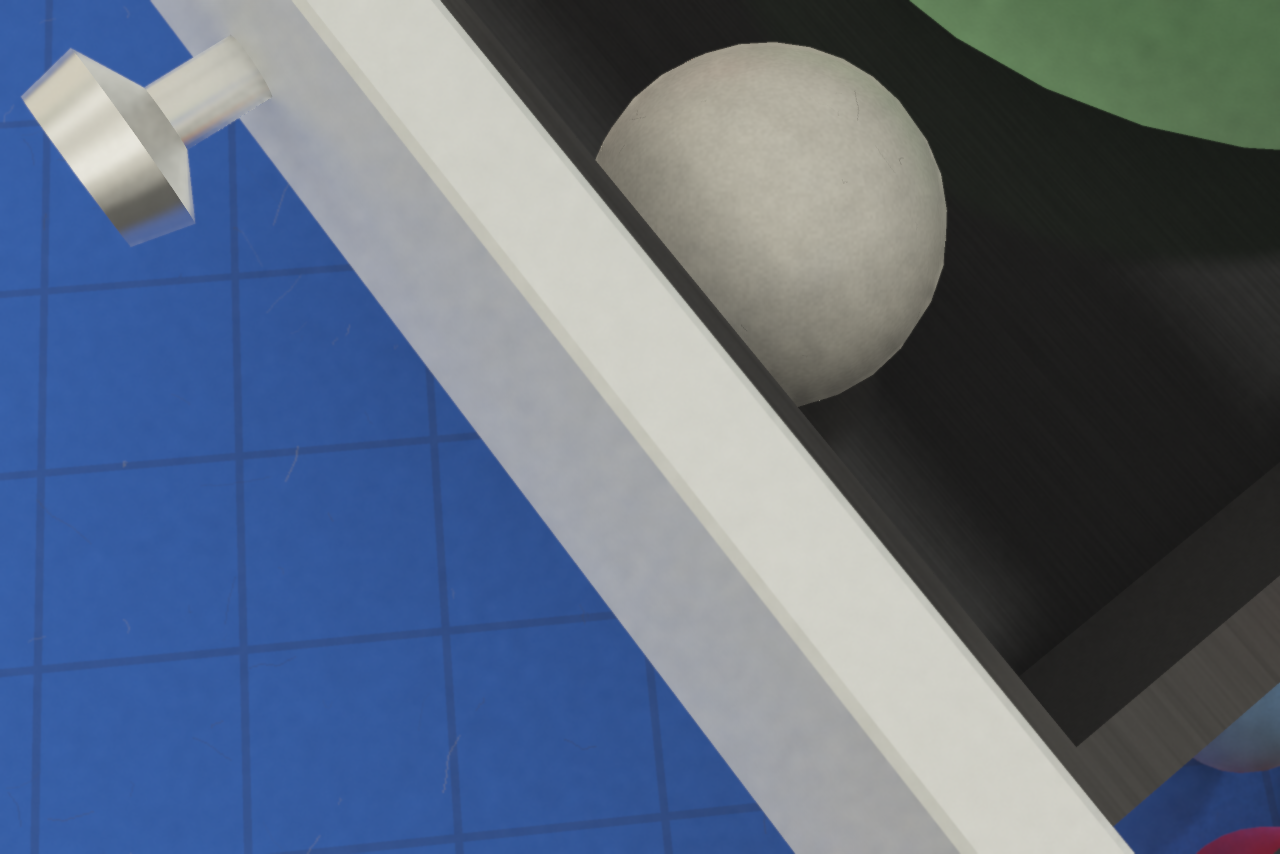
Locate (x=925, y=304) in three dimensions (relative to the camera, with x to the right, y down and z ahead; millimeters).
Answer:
(43, -19, 212)

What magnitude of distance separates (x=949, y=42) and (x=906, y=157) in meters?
0.074

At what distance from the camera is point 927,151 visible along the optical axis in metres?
0.207

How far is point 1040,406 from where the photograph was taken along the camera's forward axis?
0.799ft

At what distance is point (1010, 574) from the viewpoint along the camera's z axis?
0.235 metres

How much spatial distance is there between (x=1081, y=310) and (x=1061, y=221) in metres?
0.017

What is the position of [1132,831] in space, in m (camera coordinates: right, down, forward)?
(0.124, 0.102, 0.353)

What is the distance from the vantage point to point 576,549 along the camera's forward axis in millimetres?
221

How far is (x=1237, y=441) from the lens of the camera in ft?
0.797

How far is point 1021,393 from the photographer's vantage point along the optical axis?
0.801 feet

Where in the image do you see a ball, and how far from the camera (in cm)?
(789, 205), 19.1 cm

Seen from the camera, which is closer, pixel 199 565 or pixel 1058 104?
pixel 1058 104

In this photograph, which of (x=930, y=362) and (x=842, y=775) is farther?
(x=930, y=362)

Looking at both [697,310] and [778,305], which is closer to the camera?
[697,310]

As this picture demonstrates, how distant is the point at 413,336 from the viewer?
0.761 ft

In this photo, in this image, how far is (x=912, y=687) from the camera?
0.123 metres

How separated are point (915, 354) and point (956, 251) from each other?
2.1 centimetres

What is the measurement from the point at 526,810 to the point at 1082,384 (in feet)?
0.594
